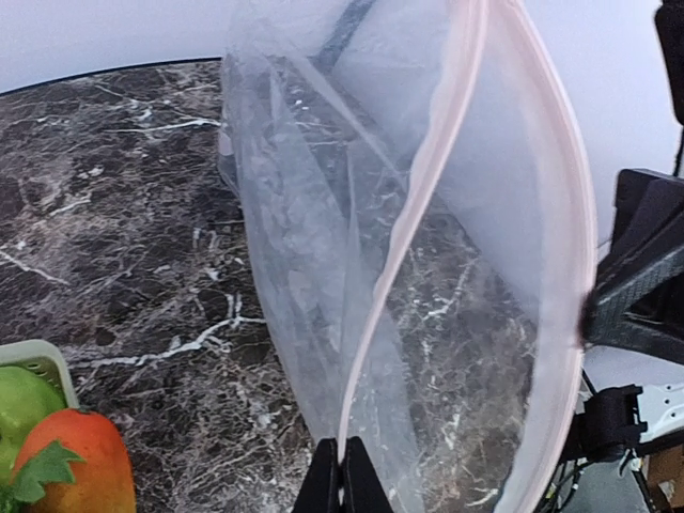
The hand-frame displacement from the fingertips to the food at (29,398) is 15 cm to the left, 3 cm down and 3 cm forward.
